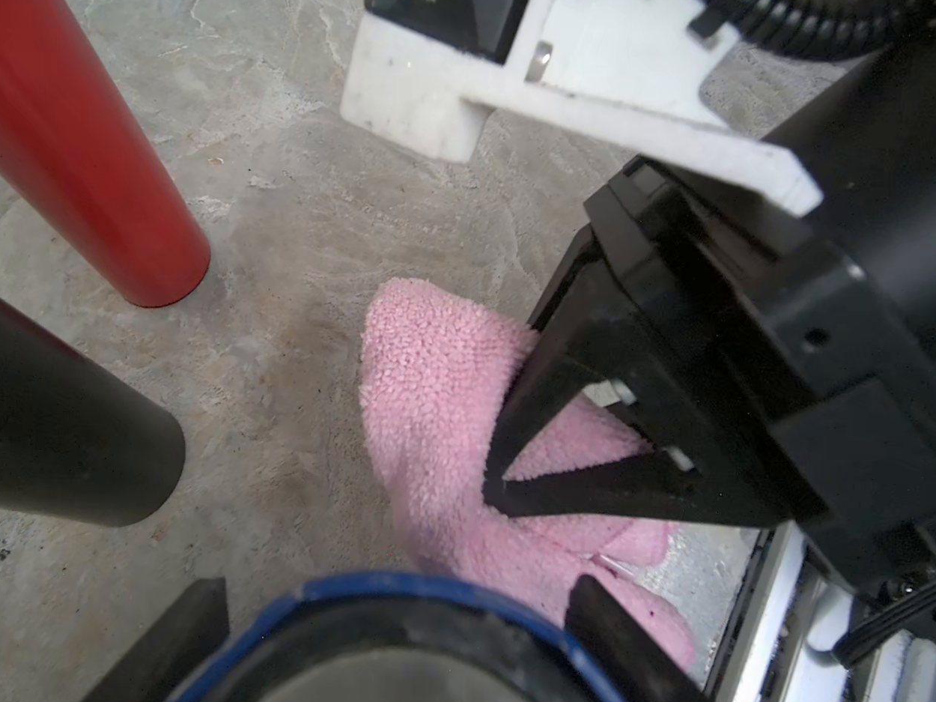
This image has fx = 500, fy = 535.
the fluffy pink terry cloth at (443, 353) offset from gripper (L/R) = right: 1.4cm
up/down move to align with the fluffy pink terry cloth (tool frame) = up: 1.2cm
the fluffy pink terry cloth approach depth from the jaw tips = 6.1cm
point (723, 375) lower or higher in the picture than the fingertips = higher
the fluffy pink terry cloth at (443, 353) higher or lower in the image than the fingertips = higher
